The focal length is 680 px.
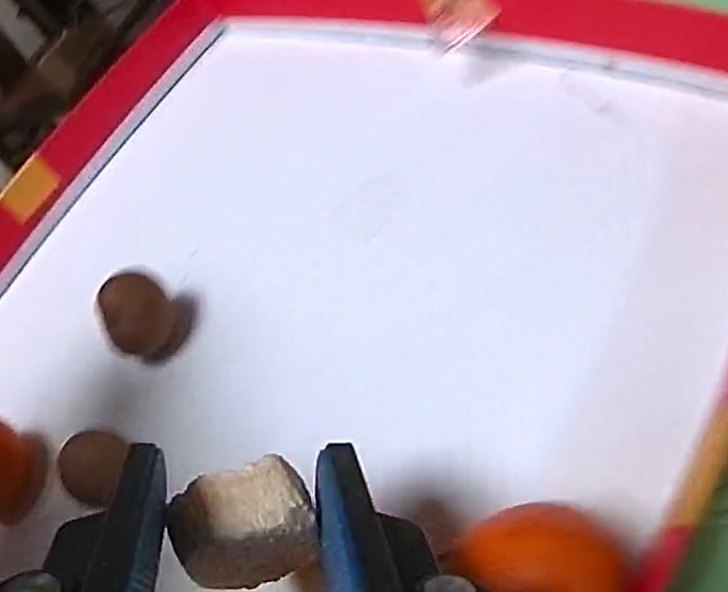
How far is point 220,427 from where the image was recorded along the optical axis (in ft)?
0.560

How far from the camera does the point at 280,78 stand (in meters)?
0.254

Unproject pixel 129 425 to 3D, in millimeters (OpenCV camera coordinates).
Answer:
(-66, 37, 182)

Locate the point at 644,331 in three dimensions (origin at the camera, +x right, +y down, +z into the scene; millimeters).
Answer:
(65, 8, 145)

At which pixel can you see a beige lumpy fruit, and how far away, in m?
(244, 522), 0.109 m

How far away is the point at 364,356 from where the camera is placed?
0.169m

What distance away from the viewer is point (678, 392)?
134mm

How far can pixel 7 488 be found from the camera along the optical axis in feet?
0.559

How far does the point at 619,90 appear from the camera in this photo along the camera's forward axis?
0.620 feet

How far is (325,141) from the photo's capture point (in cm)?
22.3

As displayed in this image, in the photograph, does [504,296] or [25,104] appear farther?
[25,104]

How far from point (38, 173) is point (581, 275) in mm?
210

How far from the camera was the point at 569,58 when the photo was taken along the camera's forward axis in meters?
0.201

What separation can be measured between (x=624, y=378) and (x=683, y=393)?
0.014 meters

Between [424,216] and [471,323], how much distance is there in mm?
39

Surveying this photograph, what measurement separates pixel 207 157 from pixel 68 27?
5.176 feet

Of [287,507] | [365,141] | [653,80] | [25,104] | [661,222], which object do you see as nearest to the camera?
[287,507]

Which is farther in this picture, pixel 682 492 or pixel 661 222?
pixel 661 222
